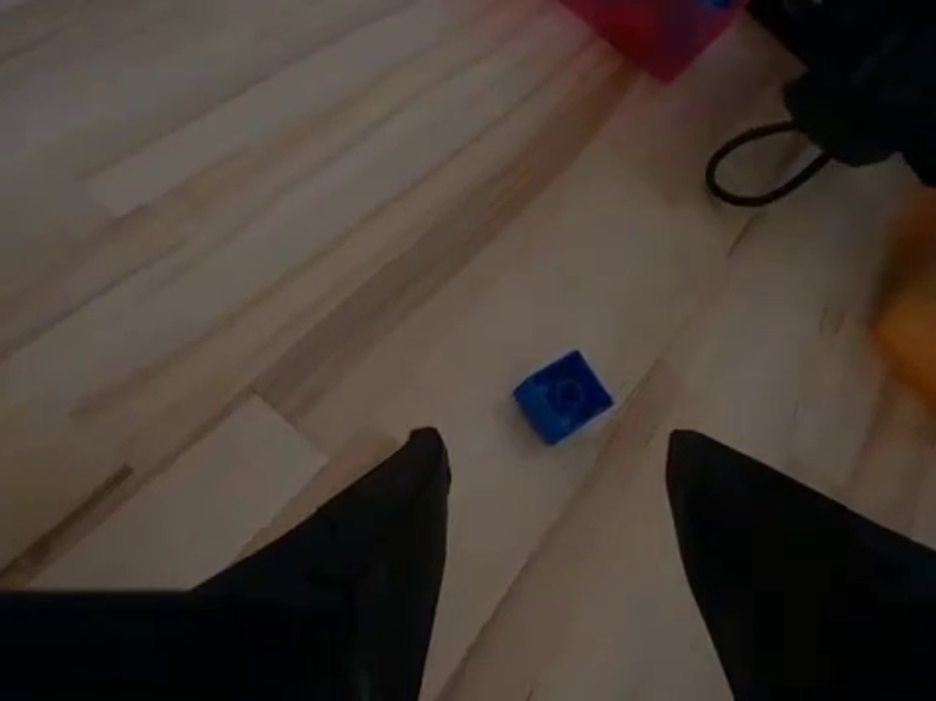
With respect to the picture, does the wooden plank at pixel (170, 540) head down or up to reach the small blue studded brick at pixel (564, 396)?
Up.

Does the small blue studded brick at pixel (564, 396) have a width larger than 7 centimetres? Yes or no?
No.

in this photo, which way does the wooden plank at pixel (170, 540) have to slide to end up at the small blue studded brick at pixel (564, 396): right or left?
Right.

